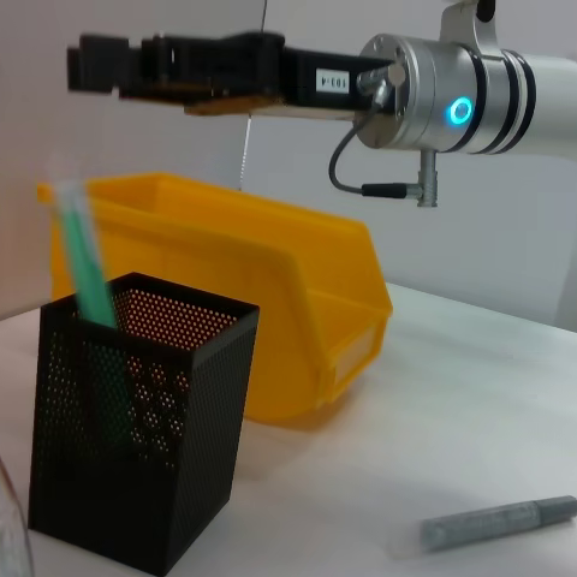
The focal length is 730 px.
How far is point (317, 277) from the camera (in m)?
0.560
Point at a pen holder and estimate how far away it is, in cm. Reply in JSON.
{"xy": [141, 402], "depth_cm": 30.4}
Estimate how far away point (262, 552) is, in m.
0.351
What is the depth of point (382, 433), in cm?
49.1
